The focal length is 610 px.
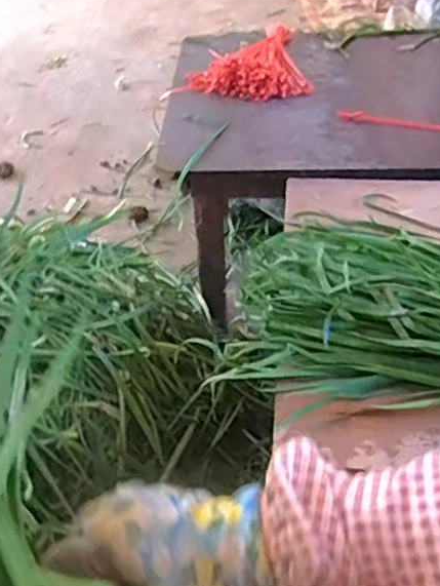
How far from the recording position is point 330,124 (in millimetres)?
953

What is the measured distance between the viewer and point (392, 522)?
0.319m

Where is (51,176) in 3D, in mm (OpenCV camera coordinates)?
(-436, -303, 1553)

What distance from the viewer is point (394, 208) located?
0.802 m

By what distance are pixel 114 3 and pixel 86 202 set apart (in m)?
1.302

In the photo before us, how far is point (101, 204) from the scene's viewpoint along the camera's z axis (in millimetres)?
1486

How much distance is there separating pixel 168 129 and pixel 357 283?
46.2cm

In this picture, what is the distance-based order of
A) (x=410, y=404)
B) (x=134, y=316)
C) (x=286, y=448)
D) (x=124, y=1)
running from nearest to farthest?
(x=286, y=448)
(x=410, y=404)
(x=134, y=316)
(x=124, y=1)

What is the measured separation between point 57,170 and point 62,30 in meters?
0.969

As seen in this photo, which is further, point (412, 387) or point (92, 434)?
point (92, 434)

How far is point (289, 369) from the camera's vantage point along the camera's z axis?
2.004 ft

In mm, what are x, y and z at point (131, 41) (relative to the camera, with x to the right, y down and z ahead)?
(-320, -912, 2164)

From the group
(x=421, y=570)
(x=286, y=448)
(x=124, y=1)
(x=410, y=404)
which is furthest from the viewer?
(x=124, y=1)

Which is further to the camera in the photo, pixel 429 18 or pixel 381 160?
pixel 429 18

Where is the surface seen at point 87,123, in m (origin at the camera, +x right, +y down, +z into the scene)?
(-0.386, -0.495, 1.747)

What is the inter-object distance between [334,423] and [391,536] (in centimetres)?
24.9

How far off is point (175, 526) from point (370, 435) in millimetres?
261

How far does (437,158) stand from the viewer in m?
0.886

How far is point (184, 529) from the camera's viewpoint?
0.345 metres

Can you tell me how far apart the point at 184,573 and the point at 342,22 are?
2.214 metres

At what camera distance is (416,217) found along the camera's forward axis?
790mm

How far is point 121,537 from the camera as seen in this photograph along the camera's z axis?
13.32 inches

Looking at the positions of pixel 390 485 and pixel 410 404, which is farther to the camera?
pixel 410 404
